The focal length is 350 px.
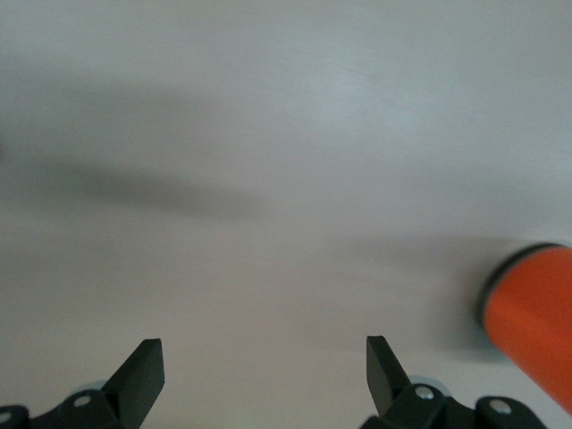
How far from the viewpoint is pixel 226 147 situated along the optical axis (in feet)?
1.24

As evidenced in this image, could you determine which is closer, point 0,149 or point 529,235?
point 0,149

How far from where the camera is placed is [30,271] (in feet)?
1.30

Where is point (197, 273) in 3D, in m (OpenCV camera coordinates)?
(-0.111, 0.072, 0.427)

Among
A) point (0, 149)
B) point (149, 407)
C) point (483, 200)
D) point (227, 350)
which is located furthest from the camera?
point (227, 350)

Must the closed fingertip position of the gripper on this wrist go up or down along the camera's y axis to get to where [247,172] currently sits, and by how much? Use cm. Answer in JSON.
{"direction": "up", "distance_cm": 10.8}

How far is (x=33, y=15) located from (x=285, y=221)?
31.5cm

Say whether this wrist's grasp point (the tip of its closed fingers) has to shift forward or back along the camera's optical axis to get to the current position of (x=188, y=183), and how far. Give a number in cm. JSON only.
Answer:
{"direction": "forward", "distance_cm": 22.3}

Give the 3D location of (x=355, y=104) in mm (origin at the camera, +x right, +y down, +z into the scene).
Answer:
(74, -123, 380)

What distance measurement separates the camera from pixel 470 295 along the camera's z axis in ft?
1.63

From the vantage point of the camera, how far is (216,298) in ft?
1.45

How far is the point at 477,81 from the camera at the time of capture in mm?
389

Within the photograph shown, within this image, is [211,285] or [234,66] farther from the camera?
[211,285]

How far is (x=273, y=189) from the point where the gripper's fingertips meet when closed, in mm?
255

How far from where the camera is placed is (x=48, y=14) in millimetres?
315

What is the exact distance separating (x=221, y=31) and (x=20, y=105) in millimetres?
211

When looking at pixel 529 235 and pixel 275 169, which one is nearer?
pixel 275 169

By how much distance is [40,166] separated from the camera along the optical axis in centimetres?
36.0

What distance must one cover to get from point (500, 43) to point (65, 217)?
51.9cm

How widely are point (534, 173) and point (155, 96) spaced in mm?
466

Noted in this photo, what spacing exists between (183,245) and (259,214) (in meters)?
0.10

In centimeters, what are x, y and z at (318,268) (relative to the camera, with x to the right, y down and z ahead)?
(3.9, 6.8, 44.7)

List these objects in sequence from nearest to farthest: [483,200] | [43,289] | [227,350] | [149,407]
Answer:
1. [149,407]
2. [43,289]
3. [483,200]
4. [227,350]

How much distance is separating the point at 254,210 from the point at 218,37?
0.19 meters

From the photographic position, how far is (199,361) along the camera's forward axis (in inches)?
18.64

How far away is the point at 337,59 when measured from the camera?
1.186 ft

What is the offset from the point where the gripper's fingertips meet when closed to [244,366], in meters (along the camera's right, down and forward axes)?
(-0.051, 0.154, 0.323)
